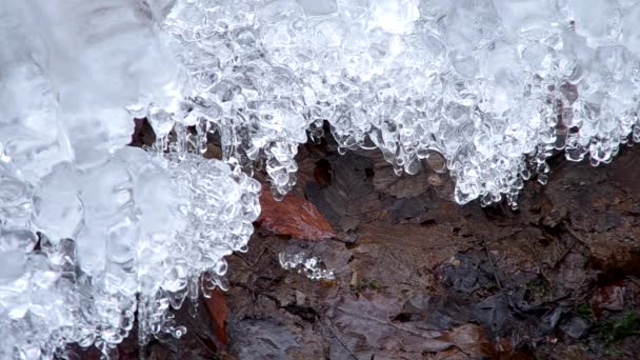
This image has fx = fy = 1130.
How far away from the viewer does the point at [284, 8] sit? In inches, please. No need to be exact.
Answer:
28 in
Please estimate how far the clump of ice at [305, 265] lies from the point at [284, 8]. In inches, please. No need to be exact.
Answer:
7 in
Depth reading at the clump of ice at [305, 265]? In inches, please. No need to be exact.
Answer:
31 in
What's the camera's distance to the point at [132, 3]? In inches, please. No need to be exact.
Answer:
28 in
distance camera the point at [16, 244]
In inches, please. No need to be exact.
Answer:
28 in
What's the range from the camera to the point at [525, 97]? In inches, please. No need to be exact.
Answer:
29 in
